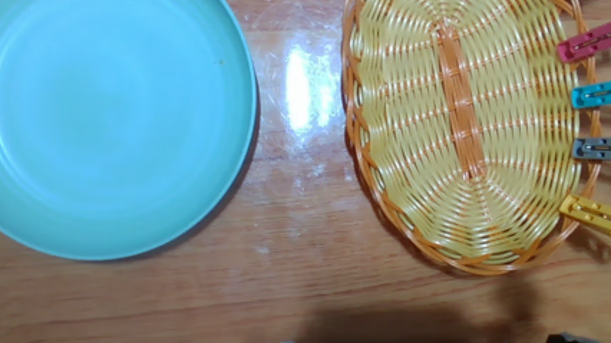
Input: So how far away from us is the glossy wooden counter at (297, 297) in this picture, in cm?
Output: Close to 42.5 cm.
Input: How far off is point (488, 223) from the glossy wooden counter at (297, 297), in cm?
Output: They're about 13.4 cm apart.
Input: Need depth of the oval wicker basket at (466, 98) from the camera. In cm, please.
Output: Approximately 42.1 cm.
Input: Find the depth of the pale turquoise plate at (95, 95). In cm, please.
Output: The depth is 42.5 cm.
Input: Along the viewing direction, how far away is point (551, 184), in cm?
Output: It's about 41.5 cm away.
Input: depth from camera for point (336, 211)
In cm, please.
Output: 42.7 cm or so.
